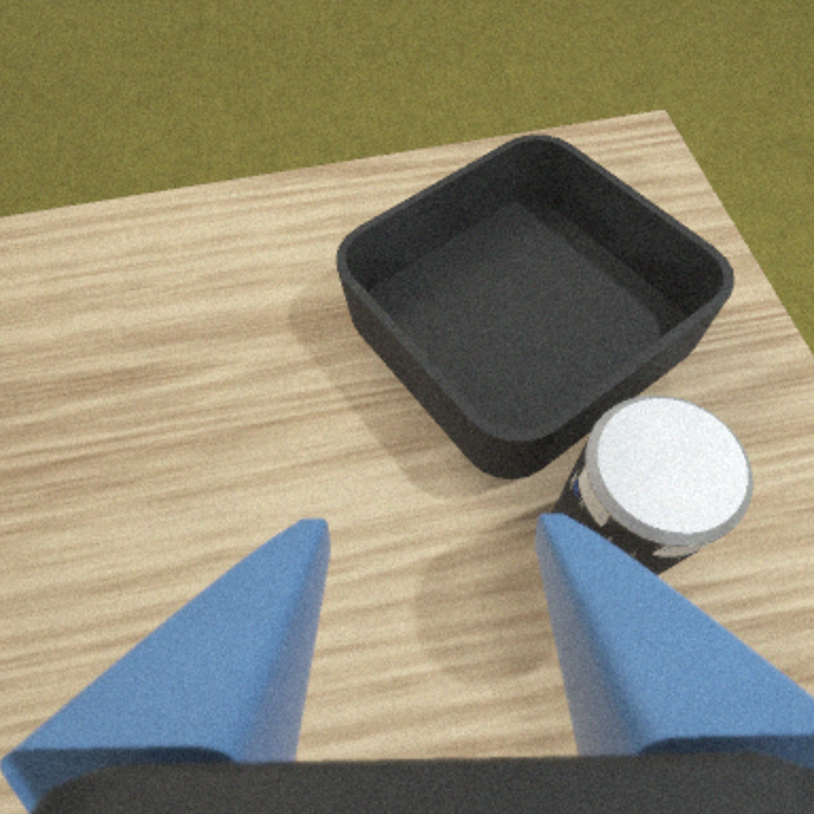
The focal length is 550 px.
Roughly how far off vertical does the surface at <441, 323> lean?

90 degrees.

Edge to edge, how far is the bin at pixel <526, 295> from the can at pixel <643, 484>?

2.2 cm.

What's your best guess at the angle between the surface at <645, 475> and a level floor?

0 degrees.

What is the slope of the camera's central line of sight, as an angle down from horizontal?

61 degrees.

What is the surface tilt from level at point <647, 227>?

90 degrees.

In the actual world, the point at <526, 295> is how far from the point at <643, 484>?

22.8 cm.

